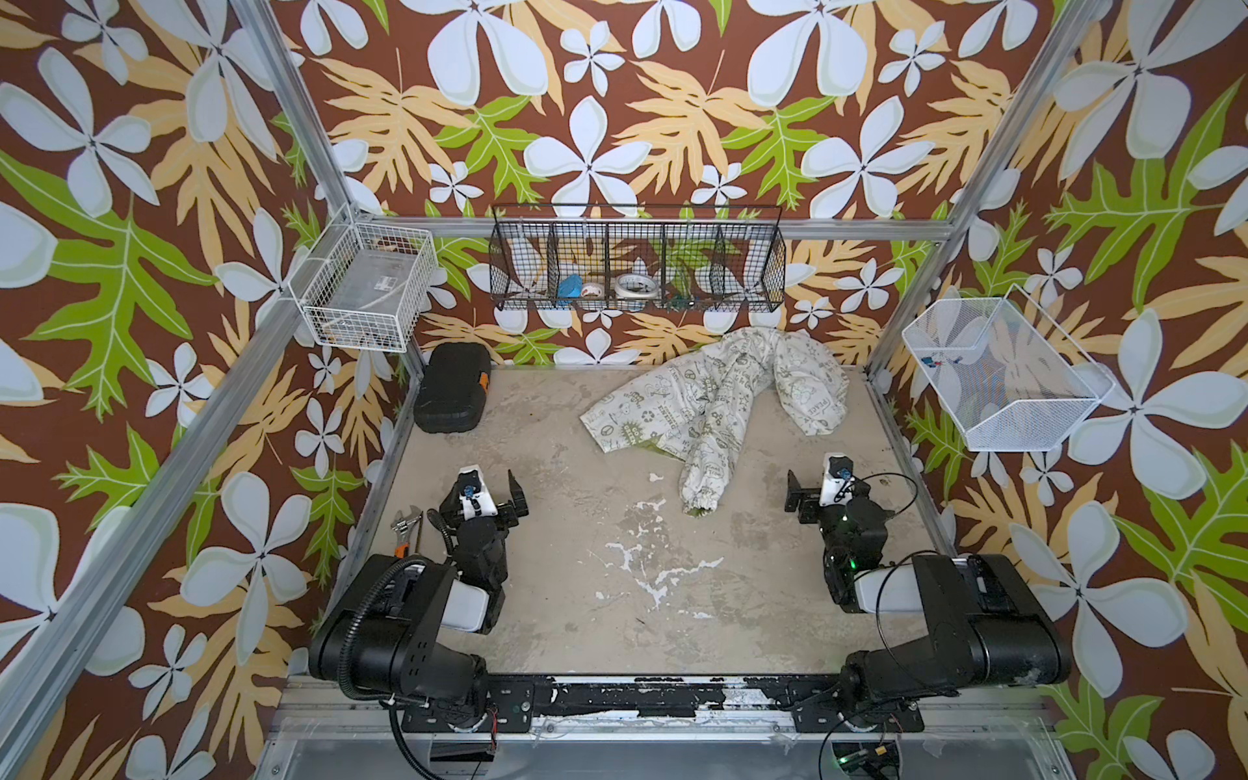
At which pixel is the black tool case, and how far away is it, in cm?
(455, 381), 112.4 cm
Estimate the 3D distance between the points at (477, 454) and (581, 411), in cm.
25.6
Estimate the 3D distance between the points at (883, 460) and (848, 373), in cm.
28.1
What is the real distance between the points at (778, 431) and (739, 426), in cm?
10.5
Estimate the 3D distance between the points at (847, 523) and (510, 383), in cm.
83.4
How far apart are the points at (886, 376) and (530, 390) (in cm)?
91.8
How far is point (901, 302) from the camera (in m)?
1.115
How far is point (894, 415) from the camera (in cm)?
120.2
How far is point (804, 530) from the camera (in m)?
0.959
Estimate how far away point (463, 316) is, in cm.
115.0
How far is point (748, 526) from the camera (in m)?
0.959
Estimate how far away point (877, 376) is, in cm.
127.1
